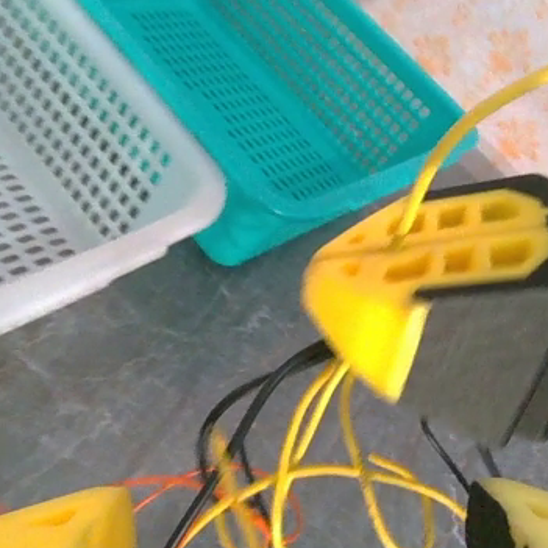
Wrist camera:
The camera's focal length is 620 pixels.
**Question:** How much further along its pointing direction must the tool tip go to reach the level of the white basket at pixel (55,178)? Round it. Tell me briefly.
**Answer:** Looks like 12 in.

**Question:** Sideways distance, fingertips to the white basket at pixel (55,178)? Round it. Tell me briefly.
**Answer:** Around 6 in left.

